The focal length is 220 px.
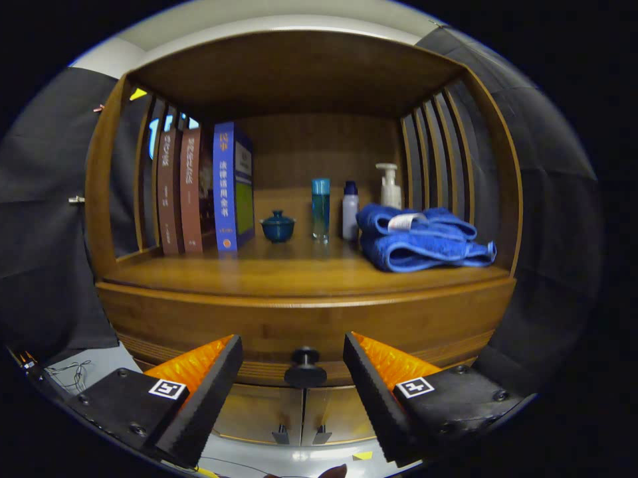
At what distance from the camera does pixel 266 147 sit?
488 mm

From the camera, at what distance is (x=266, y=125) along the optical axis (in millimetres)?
479

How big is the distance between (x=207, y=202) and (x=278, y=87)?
31.0cm

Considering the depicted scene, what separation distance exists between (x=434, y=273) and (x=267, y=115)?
55.3 cm

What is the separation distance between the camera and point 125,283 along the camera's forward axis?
0.170 m

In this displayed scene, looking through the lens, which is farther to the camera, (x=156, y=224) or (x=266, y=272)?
(x=156, y=224)

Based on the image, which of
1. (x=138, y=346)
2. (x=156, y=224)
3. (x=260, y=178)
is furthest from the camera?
(x=260, y=178)

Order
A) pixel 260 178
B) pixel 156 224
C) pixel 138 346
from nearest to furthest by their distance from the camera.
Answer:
pixel 138 346, pixel 156 224, pixel 260 178

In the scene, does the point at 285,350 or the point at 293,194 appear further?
the point at 293,194

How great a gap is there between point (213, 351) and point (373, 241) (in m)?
0.241

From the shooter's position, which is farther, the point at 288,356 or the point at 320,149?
the point at 320,149

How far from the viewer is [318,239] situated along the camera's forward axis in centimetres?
44.5

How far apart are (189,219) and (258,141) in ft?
0.978

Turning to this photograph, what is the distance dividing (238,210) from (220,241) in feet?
0.248

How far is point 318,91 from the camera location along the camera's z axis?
36.2cm

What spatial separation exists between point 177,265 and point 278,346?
19.4cm

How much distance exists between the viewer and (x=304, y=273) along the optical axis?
24.5 cm

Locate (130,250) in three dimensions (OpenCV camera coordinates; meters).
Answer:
(-0.891, 0.053, 0.750)

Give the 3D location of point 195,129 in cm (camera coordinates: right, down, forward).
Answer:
(-21.8, -23.7, 30.3)

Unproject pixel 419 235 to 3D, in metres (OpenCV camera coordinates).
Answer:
(0.122, -0.006, 0.245)

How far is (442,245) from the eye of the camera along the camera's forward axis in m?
0.238

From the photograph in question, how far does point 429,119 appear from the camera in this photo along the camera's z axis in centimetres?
35.4

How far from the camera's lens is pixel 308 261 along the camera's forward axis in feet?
0.967
